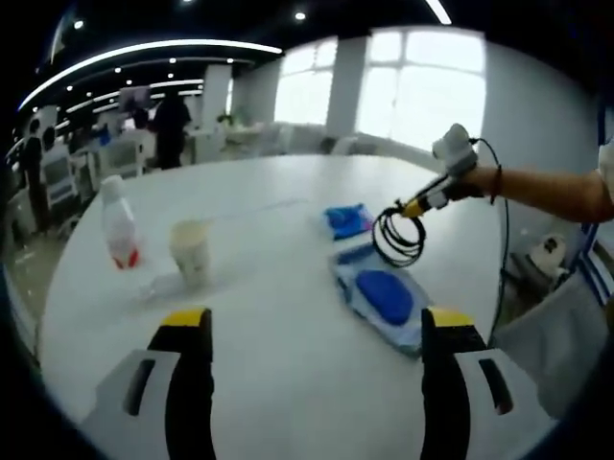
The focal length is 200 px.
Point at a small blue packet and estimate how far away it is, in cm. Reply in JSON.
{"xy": [348, 220], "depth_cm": 47.3}
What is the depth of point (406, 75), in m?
1.877
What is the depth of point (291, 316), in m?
0.246
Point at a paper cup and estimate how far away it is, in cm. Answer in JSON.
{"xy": [188, 234], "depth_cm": 25.3}
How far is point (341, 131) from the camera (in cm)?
286.6
